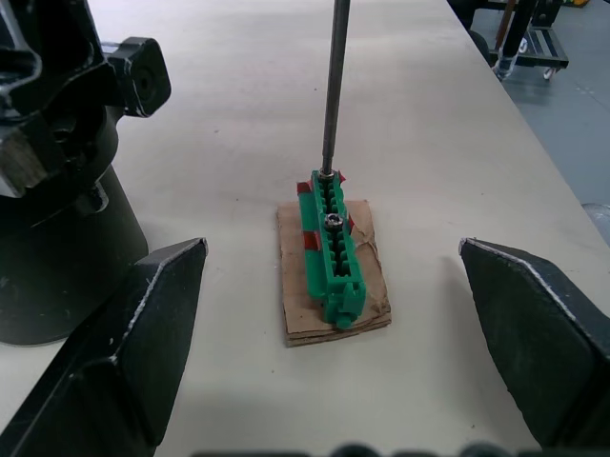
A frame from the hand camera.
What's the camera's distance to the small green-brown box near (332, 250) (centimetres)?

About 9 centimetres.

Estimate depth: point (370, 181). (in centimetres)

About 13 centimetres.

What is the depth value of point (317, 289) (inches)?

About 4 inches.

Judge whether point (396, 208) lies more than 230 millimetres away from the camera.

No.

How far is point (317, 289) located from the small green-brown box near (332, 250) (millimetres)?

About 10 millimetres.

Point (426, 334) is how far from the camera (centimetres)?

About 9 centimetres.

